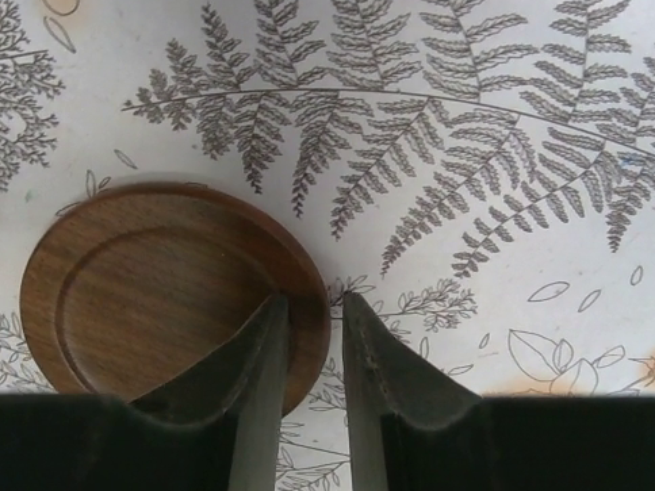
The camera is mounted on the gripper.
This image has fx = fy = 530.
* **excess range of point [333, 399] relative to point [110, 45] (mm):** 49
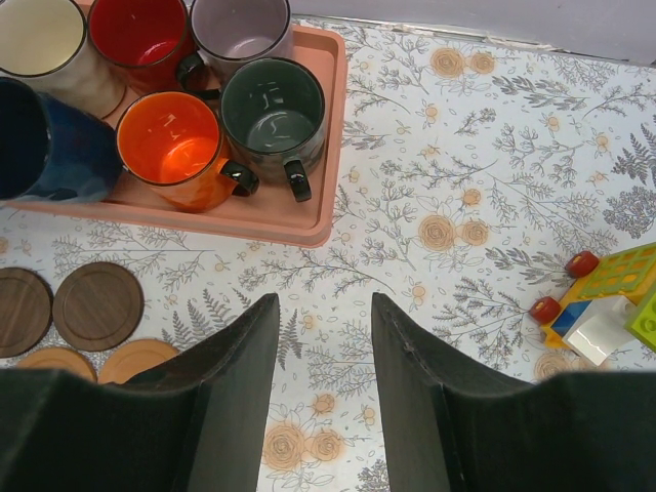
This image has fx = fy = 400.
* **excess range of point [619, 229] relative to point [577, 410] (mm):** 398
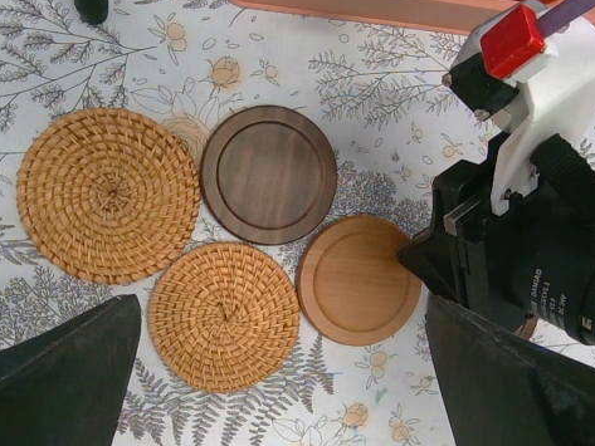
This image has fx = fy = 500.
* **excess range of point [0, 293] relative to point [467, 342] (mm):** 173
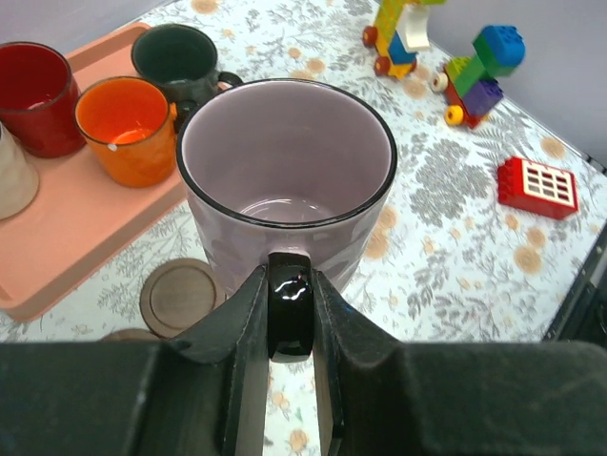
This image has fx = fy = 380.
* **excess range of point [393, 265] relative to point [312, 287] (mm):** 342
